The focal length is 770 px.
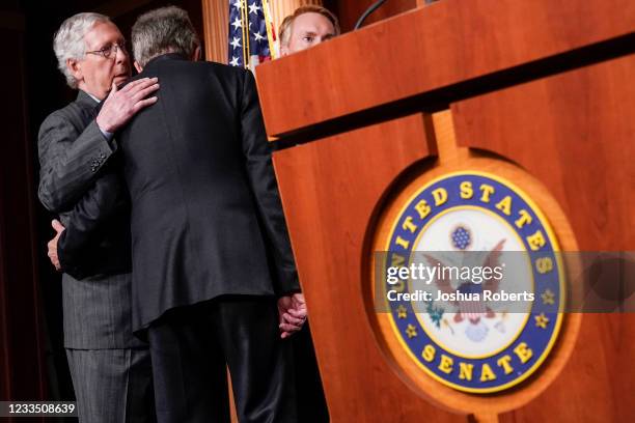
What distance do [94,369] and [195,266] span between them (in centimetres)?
57

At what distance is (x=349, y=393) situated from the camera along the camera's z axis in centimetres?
116

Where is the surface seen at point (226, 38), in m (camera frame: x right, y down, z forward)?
(-0.50, -0.96, 4.23)

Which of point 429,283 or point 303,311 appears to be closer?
point 429,283

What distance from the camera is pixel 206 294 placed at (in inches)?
70.6

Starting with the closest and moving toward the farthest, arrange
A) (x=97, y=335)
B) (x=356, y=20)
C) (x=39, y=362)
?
1. (x=97, y=335)
2. (x=356, y=20)
3. (x=39, y=362)

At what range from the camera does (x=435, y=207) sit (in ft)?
3.44

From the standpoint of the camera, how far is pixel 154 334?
6.01ft

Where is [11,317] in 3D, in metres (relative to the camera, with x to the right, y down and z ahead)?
(-2.14, 0.75, 5.36)

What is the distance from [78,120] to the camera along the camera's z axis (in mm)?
2270

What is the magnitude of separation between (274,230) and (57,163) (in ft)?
2.21

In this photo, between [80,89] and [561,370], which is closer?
[561,370]

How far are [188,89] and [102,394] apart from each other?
89 centimetres

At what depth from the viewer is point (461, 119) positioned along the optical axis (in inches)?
40.4

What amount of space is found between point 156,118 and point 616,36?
1.27 meters

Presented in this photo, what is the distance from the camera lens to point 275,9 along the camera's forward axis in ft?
11.9

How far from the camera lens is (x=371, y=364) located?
1120 mm

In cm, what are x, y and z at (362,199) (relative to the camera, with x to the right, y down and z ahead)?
(7, -2, 112)

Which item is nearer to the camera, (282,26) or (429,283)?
(429,283)

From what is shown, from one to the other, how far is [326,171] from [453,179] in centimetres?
21

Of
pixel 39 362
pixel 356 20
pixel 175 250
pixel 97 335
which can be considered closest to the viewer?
pixel 175 250

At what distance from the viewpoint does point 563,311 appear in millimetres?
951

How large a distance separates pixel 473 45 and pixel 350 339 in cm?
46
